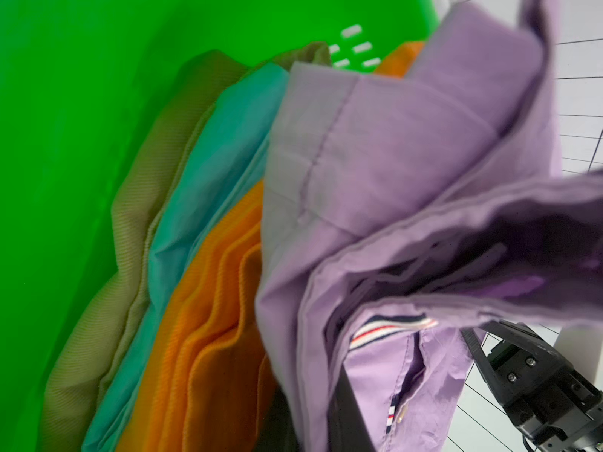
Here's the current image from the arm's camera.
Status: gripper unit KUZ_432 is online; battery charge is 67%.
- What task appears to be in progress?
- Handling laundry at a container
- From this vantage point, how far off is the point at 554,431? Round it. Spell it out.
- Seven inches
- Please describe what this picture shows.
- A lilac fabric item is seen close up beside tan, teal and orange fabric items in a bright green plastic container, with part of a black mechanical device visible at the right.
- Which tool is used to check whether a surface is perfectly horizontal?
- A spirit level
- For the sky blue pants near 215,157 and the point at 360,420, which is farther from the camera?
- The sky blue pants near 215,157
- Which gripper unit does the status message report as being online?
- The gripper unit reported as online is KUZ_432.
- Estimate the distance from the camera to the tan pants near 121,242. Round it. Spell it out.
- Four inches
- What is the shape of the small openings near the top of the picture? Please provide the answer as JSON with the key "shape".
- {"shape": "rounded rectangle"}
